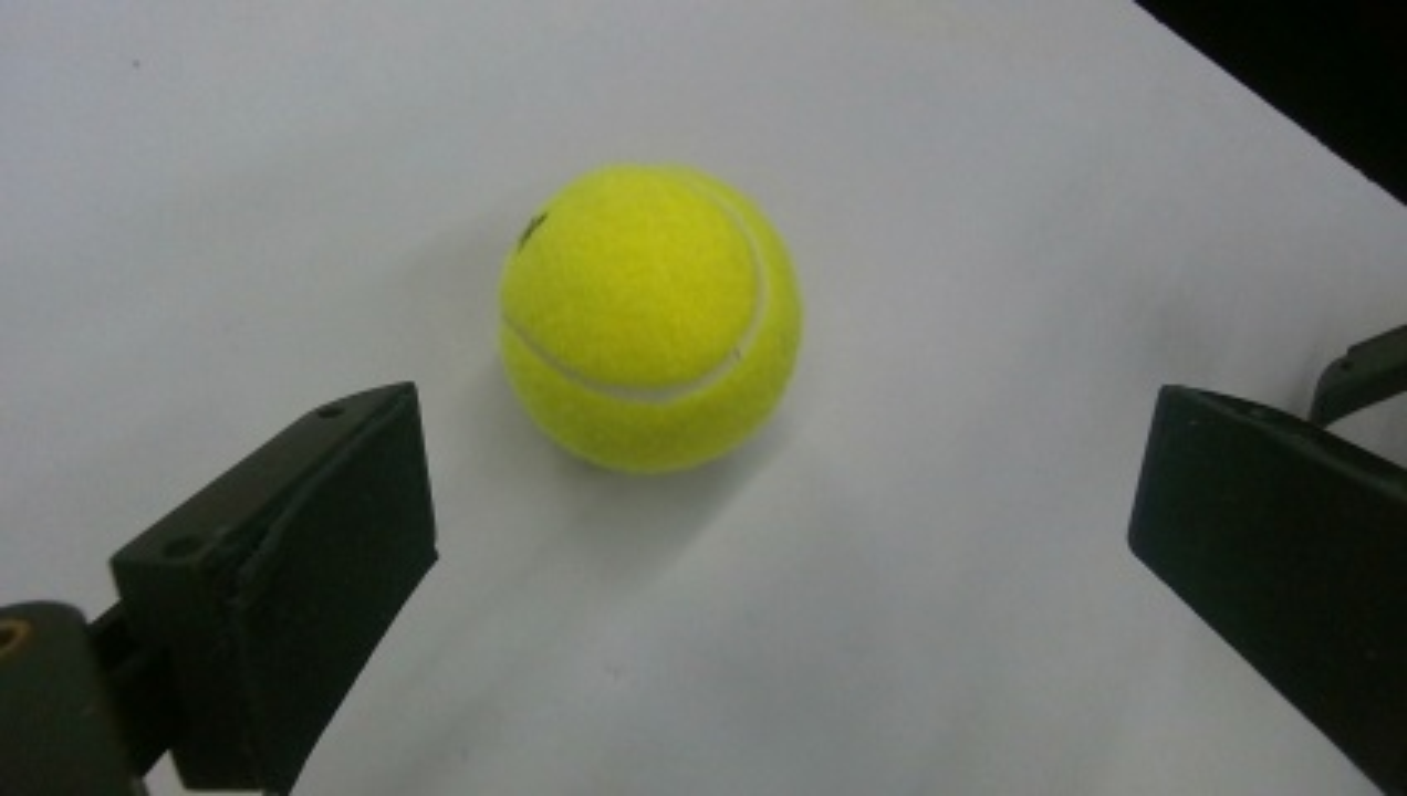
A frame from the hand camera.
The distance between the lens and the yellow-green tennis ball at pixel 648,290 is 12.8 centimeters.
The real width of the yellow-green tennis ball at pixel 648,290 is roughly 5.9 centimeters.
